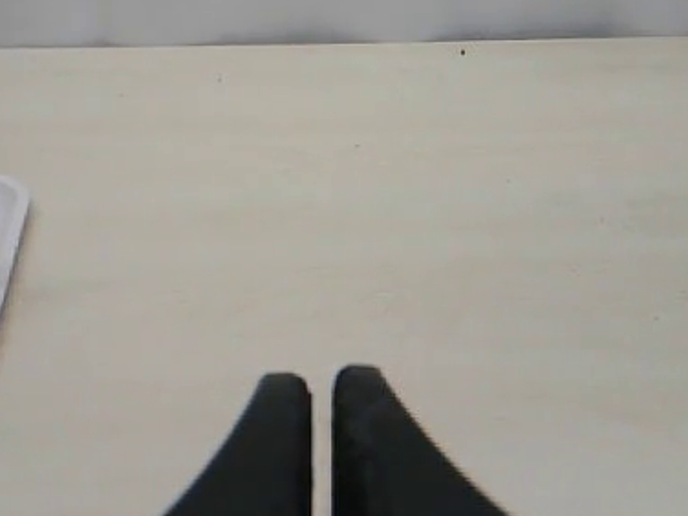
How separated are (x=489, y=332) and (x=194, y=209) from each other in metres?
0.176

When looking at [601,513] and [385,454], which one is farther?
[601,513]

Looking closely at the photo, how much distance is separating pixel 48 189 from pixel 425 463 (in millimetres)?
451

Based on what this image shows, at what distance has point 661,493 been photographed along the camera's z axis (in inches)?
13.77

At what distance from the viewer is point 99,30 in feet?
2.191

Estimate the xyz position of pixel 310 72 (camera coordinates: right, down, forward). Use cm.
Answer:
(-2.4, -13.4, 64.5)

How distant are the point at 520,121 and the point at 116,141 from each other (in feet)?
0.851

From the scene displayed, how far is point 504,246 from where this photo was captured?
0.476 metres

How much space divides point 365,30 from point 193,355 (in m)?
0.372

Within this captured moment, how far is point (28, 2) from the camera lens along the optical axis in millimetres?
651

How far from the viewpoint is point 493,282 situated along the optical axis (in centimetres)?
45.1

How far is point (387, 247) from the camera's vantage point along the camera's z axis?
470 millimetres

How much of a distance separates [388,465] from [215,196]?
0.424 metres

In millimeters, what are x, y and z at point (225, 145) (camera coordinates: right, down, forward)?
(-73, -70, 552)

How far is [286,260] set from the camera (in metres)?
0.457

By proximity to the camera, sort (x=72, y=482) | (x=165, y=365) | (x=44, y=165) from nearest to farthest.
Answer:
1. (x=72, y=482)
2. (x=165, y=365)
3. (x=44, y=165)

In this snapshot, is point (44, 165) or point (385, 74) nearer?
point (44, 165)

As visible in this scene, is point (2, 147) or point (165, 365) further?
point (2, 147)

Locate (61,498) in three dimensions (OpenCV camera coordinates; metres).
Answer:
(-0.104, 0.088, 0.331)

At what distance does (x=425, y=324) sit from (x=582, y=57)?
1.134ft

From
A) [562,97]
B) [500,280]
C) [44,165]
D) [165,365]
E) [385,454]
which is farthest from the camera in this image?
[562,97]

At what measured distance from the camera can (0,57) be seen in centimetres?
64.8

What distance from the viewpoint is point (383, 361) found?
0.401 meters
